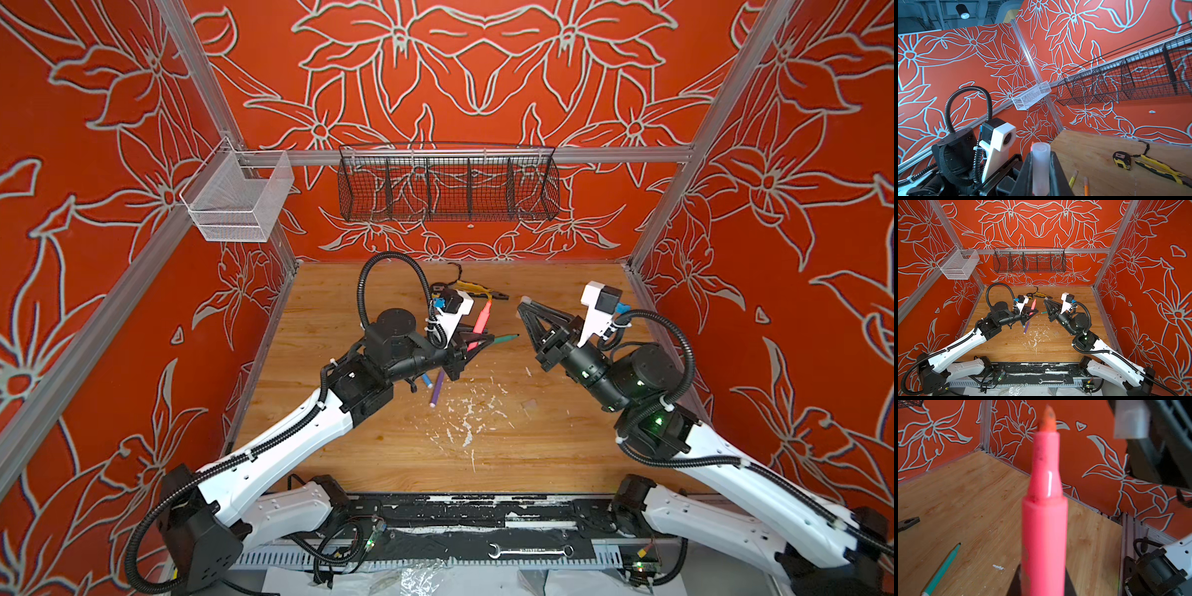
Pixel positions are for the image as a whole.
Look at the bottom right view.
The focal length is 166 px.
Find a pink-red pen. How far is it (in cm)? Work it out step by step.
Location: (1043, 534)
Edge pixels: (1022, 518), (1067, 519)
Span in the image = √((1067 - 1022)² + (519 - 518)²) = 45 px
Physical span ≈ 1.5 cm
Depth = focal length · physical span / span in the image = 166 · 1.5 / 45 = 5.5 cm
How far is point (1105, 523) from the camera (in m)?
0.626
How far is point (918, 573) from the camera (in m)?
0.369
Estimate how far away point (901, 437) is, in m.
0.520
